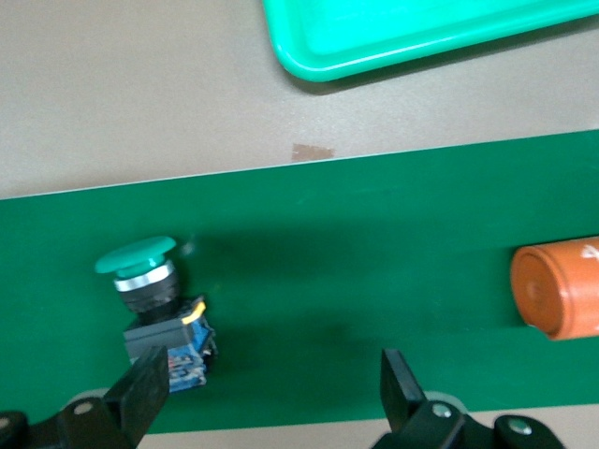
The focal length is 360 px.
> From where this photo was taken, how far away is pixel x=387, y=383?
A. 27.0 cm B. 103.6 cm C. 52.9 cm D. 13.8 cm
D
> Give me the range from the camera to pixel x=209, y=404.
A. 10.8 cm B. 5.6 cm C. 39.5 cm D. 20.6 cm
D
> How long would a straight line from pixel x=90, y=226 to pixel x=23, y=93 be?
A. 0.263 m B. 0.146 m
B
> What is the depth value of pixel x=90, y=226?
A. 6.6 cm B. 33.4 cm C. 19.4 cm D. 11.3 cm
C
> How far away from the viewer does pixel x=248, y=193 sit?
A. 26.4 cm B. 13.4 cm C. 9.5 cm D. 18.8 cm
D
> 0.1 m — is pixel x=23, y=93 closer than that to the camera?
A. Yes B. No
B
